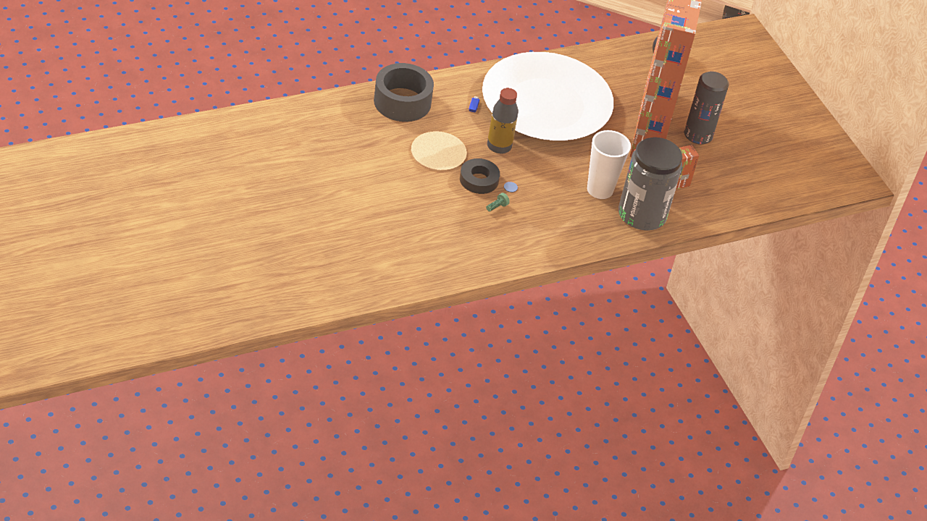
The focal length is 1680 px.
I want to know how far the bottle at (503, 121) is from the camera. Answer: Roughly 2.89 m
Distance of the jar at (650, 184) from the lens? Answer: Roughly 2.77 m
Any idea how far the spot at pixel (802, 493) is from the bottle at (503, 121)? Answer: Roughly 1.18 m
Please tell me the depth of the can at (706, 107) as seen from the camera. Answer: Roughly 2.95 m
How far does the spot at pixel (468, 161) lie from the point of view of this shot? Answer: Roughly 2.89 m
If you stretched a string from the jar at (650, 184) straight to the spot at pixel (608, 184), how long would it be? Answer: Roughly 0.11 m
